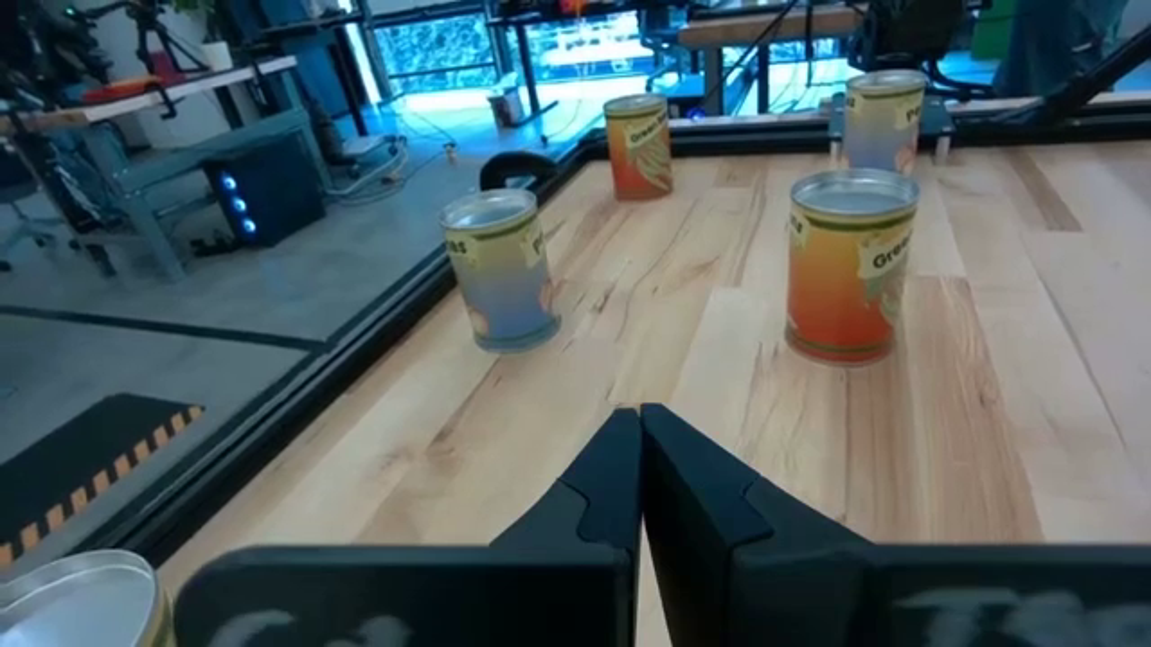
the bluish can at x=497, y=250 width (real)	0.061m
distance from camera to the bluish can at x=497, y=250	0.379m
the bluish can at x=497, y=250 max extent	0.115m
